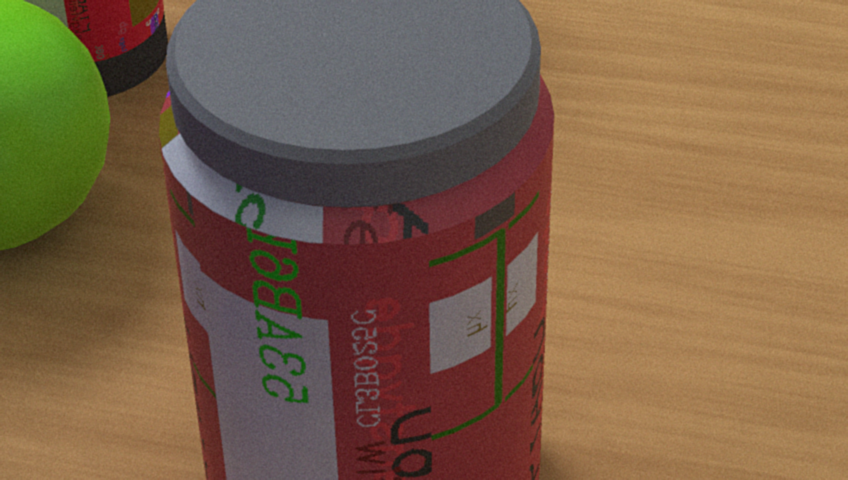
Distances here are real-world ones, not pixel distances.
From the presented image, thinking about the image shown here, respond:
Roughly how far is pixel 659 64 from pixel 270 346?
0.863 feet

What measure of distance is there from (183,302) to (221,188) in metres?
0.05

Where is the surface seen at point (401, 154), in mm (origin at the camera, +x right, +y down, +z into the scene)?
(-4, -17, 365)

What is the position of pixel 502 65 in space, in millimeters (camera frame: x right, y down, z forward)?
(16, -36, 385)

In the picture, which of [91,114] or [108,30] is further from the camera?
[108,30]

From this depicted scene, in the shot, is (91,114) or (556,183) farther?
(556,183)

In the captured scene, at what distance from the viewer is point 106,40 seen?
598mm

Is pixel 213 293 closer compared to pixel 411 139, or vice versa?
pixel 411 139

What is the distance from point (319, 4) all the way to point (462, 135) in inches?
2.14

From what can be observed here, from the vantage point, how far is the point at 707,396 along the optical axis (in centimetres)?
50.5

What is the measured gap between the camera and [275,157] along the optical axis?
366 mm

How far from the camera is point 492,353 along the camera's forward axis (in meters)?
0.41

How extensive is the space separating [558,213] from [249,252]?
0.650 feet

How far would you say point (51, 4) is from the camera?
0.58 meters

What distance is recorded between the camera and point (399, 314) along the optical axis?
15.25 inches

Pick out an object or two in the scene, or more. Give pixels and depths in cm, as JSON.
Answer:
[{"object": "jar", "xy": [361, 235], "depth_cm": 37.3}]

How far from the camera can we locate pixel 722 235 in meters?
0.56

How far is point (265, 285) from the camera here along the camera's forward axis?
1.268ft
